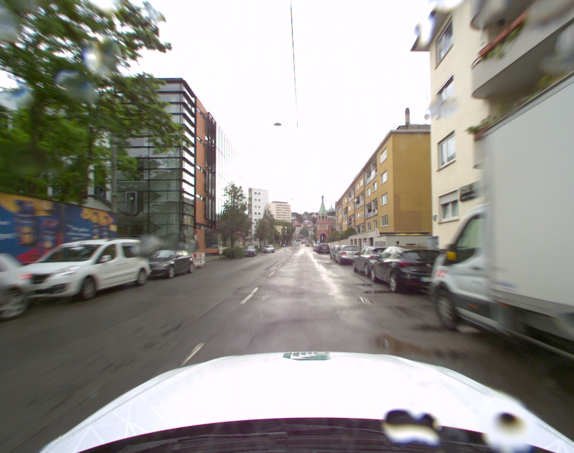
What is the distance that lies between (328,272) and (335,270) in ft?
2.55

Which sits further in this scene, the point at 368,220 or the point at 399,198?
the point at 368,220

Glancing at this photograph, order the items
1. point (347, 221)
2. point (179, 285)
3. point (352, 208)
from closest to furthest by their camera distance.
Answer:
1. point (179, 285)
2. point (352, 208)
3. point (347, 221)

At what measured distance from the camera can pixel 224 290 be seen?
30.4ft

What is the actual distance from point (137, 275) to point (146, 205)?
22820mm

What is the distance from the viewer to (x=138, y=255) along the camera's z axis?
1096cm

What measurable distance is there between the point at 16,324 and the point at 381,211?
37.1 metres

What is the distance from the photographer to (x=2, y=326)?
229 inches

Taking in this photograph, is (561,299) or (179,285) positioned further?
(179,285)

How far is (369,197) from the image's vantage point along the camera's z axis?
150ft

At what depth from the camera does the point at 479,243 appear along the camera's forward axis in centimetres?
407

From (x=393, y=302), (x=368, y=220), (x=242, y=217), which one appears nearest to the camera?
(x=393, y=302)

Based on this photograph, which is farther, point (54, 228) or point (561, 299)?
point (54, 228)

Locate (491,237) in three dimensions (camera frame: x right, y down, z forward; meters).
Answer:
(2.72, 0.14, 3.67)

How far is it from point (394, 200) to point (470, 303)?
3056 cm

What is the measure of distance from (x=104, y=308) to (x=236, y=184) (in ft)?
91.4

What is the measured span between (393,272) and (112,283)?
895cm

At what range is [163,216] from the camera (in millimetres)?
29686

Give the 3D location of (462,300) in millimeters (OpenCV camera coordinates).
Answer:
(2839, 1181, 4450)

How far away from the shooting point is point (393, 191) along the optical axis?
33119 millimetres

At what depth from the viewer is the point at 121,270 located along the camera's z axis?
981 cm

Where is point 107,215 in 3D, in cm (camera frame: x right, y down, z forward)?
(-970, -56, 1625)

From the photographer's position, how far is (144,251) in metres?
11.6
